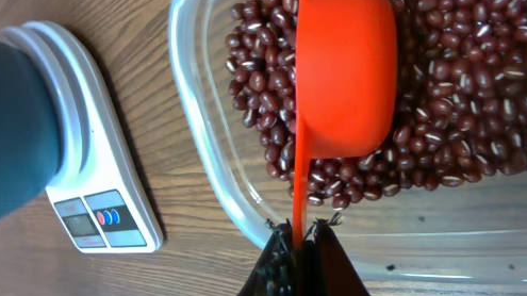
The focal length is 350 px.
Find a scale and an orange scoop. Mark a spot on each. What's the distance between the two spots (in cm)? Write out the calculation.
Scale: at (95, 188), depth ≈ 29.7 cm
Orange scoop: at (345, 86), depth ≈ 9.7 cm
Difference in the image plane ≈ 21.0 cm
Depth difference = 29.7 - 9.7 = 20.0 cm
Straight-line distance = sqrt(difference in the image plane^2 + depth difference^2) = sqrt(21.0^2 + 20.0^2) = 29.0 cm
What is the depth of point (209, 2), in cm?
12.1
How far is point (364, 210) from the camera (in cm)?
18.6
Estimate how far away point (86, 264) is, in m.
0.40
